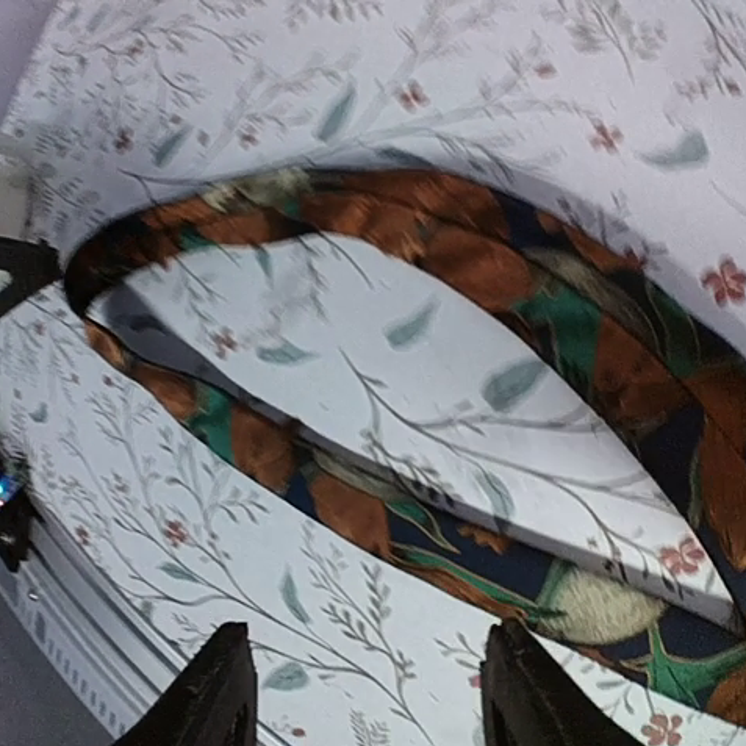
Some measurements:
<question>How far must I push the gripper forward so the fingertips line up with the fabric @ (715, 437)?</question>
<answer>About 6 centimeters.</answer>
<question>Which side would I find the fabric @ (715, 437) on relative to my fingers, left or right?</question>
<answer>Right.</answer>
